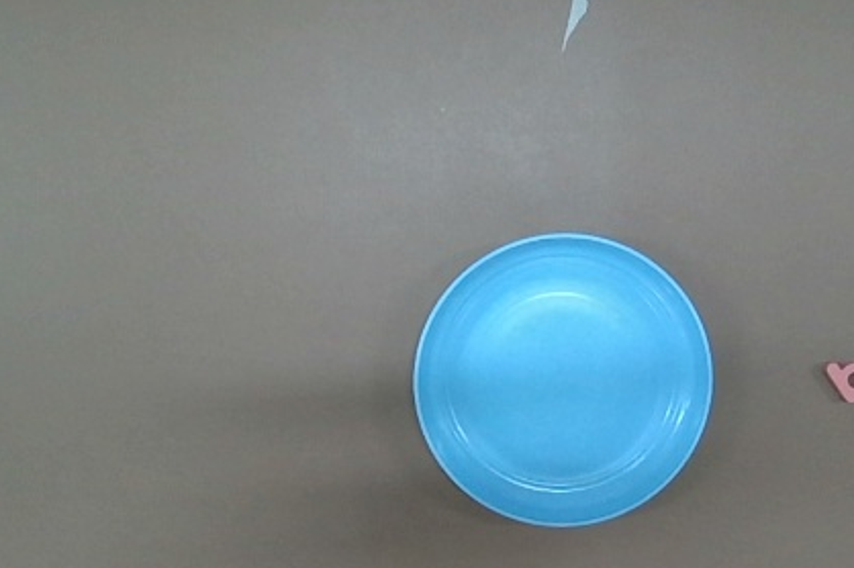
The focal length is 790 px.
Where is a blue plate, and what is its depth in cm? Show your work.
Position in the image: (562, 358)
Endpoints: (458, 485), (666, 277)
Size in the image = √((666 - 458)² + (485 - 277)²) = 294 px
Actual size ≈ 19.7 cm
Depth = focal length · actual size / size in the image = 790 · 19.7 / 294 = 52.9 cm
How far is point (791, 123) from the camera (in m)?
0.527
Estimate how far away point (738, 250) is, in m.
0.539
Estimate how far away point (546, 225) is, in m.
0.538
